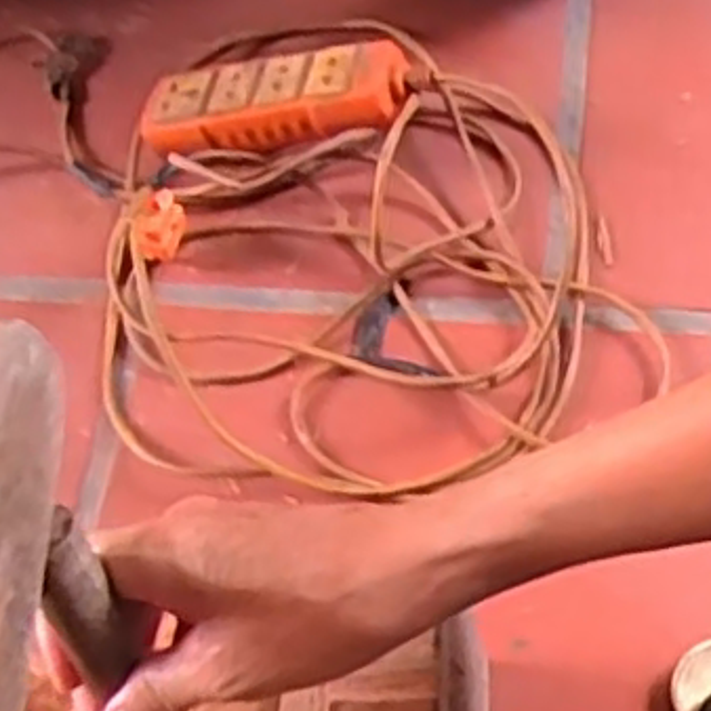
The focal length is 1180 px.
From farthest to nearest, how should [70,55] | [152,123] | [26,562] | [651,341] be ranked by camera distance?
[70,55] → [152,123] → [651,341] → [26,562]

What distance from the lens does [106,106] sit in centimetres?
91.3

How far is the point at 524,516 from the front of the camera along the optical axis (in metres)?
0.34

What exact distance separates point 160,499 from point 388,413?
0.501 ft

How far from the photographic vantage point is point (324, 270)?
0.82 m

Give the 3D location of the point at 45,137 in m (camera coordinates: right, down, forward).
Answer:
(-0.227, -0.159, 0.902)

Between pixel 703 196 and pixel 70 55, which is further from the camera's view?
pixel 70 55

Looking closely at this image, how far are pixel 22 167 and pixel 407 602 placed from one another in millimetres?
640

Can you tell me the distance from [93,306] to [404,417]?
0.752 ft

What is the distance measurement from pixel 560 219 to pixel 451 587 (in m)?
0.49

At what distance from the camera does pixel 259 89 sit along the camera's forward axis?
82.1 cm

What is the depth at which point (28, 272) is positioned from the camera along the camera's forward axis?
85.3cm

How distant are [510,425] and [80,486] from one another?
10.74 inches

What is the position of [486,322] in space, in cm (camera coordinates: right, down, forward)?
(8.7, -2.1, 77.9)

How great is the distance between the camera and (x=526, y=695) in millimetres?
633

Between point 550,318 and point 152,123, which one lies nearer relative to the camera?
point 550,318

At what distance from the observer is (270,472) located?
0.72 metres

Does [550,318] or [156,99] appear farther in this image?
[156,99]

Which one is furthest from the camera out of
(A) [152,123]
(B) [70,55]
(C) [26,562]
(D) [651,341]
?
(B) [70,55]

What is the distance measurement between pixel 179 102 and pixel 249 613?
0.57 metres

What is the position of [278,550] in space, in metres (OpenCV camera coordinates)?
(-0.023, 0.059, 0.354)

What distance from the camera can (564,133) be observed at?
85.2 cm

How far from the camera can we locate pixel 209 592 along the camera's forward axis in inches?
13.84
